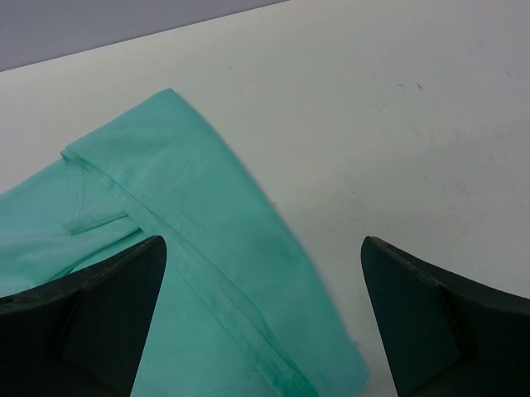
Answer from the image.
**How far off is the mint cloth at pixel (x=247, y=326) from the hand's fingertips in cm? Reply in plain English.**
My estimate: 11.9 cm.

